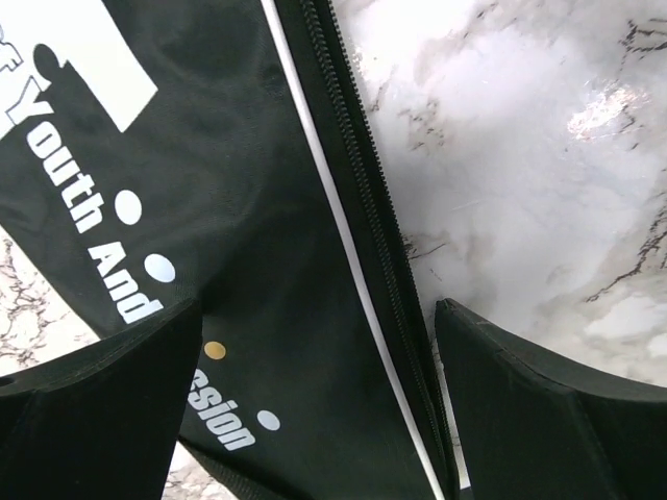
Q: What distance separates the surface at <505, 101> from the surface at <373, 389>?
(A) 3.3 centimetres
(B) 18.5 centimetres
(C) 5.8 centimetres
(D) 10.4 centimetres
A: (D) 10.4 centimetres
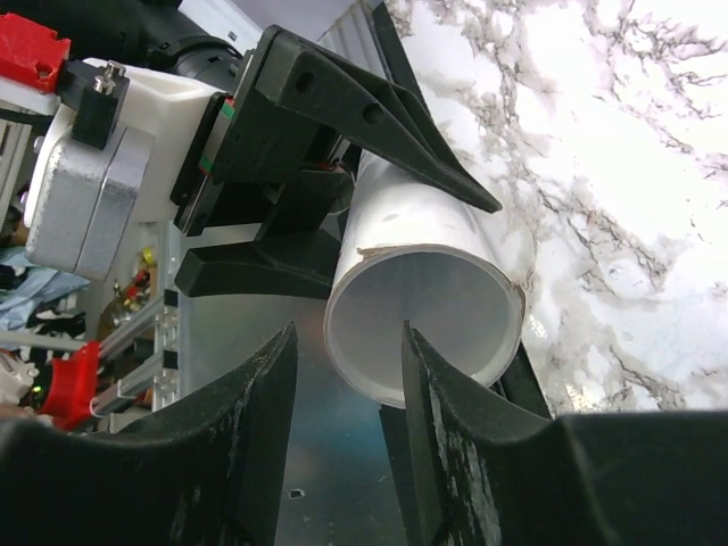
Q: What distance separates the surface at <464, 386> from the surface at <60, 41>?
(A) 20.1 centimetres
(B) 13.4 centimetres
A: (B) 13.4 centimetres
